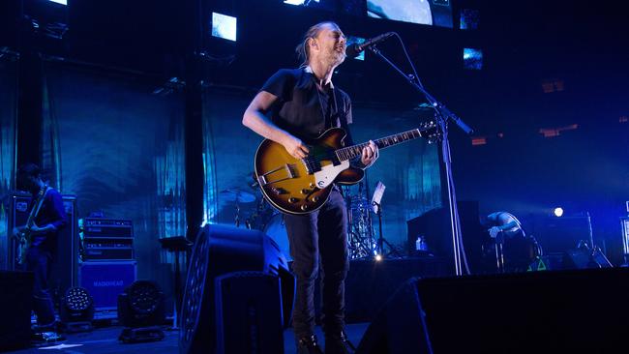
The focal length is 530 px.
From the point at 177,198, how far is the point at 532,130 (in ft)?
24.9

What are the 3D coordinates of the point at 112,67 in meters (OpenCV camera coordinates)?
(-3.31, -1.80, 8.70)

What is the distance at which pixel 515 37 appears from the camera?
11250 mm

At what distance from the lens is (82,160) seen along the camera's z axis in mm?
8469

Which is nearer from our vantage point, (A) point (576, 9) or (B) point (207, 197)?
(B) point (207, 197)

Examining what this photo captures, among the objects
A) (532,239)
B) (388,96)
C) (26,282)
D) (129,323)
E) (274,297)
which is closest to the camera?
(274,297)

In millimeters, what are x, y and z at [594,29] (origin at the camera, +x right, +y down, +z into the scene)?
(5950, -3134, 11258)

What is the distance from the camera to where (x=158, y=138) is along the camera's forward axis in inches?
365

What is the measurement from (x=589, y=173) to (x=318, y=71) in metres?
10.1

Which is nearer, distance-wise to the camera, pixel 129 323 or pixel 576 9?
pixel 129 323

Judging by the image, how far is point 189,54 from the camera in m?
8.75

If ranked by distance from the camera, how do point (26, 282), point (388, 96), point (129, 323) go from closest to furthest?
1. point (26, 282)
2. point (129, 323)
3. point (388, 96)

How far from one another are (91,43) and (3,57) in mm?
1239

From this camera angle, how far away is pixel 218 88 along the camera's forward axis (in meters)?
9.84

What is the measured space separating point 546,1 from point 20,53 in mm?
9894

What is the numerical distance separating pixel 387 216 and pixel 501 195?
2493mm

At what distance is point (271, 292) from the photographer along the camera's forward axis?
147 centimetres

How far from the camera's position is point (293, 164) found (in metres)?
2.90

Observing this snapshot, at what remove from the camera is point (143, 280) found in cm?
575

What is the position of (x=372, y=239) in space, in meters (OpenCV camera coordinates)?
(0.93, 1.01, 8.59)

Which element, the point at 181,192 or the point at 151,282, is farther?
the point at 181,192

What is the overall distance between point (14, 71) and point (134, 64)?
175 centimetres

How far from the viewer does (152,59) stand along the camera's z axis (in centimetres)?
870
